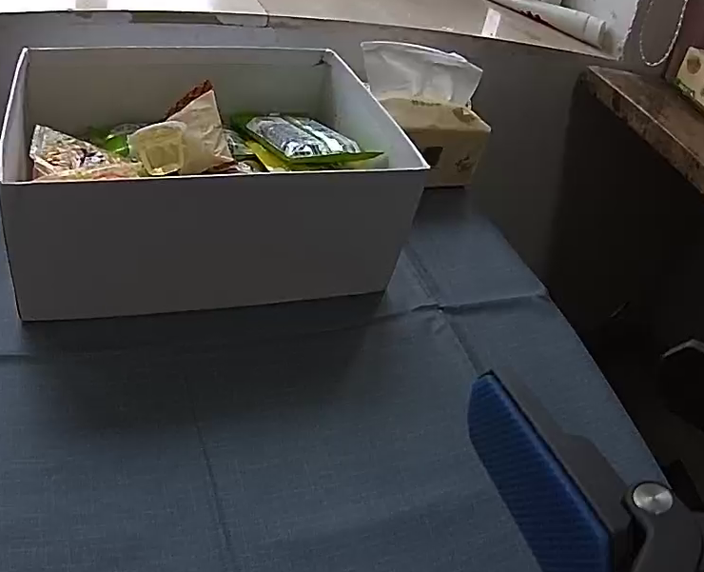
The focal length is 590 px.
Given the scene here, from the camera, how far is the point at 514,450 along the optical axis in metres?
0.105

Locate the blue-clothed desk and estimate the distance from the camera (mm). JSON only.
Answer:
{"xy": [205, 498], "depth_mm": 318}

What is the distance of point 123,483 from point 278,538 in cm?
9.4

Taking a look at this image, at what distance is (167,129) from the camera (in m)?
0.423

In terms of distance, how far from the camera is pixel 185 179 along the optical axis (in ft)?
1.082

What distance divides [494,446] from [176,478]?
258mm

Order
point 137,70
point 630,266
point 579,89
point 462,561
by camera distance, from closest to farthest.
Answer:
point 462,561 < point 137,70 < point 579,89 < point 630,266

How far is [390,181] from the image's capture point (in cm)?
39.5

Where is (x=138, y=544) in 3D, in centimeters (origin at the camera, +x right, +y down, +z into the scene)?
(-10.9, 14.6, 28.5)

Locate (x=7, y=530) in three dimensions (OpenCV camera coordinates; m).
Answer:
(-0.179, 0.143, 0.262)

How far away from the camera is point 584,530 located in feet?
0.263

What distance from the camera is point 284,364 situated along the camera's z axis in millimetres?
403

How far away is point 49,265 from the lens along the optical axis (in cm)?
33.5

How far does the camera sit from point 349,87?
50.1 centimetres

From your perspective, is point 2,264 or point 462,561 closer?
point 462,561

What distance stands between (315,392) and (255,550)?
12.1 cm

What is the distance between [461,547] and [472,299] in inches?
8.86

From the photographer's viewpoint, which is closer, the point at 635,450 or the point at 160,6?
the point at 635,450
